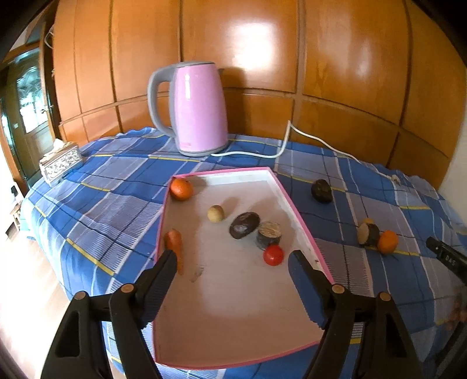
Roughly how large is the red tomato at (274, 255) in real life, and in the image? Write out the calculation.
Actual size ≈ 2.7 cm
Endpoints: (262, 255), (284, 255)
Apparent size = 284 - 262 = 22 px
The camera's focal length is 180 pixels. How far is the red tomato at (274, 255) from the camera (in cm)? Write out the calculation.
Distance = focal length × actual size / apparent size = 180 × 2.7 / 22 = 22.1 cm
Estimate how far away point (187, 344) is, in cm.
13.7
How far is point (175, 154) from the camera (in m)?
0.467
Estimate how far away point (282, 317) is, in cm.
16.2
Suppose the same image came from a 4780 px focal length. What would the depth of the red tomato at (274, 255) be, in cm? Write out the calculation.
Distance = focal length × actual size / apparent size = 4780 × 2.7 / 22 = 586.6 cm
